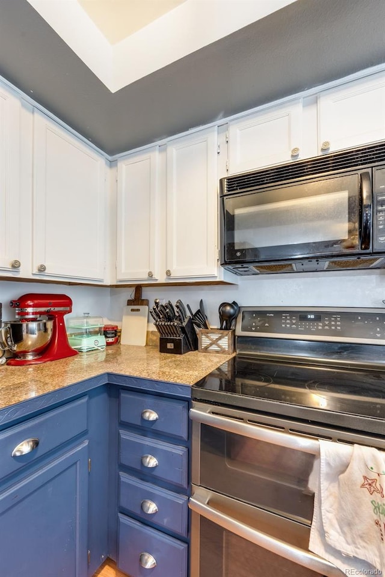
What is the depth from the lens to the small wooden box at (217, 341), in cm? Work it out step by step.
Edges: (197, 338), (234, 341)
Physical size parallel to the image plane ≈ 21.4 cm
Size in the image = √((234 - 197)² + (341 - 338)²) = 37 px
Focal length ≈ 250 px
Distance = focal length · physical size / size in the image = 250 · 21.4 / 37 = 144.6 cm
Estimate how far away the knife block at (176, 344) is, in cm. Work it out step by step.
Edges: (158, 346), (189, 346)
Physical size parallel to the image plane ≈ 17.6 cm
Size in the image = 189 - 158 = 31 px
Distance = focal length · physical size / size in the image = 250 · 17.6 / 31 = 141.9 cm
